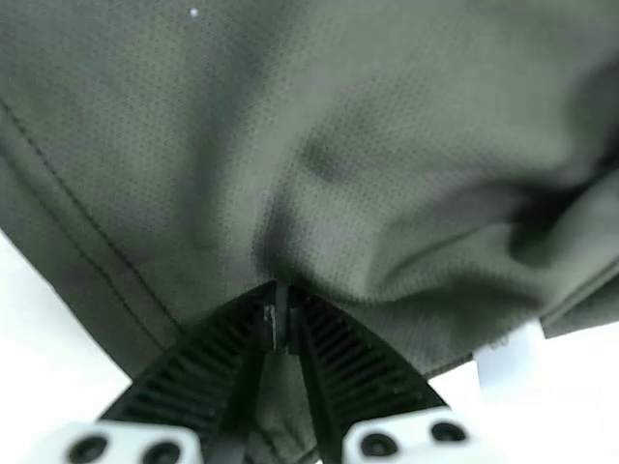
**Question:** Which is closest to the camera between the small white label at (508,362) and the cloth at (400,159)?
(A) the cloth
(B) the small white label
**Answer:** (A)

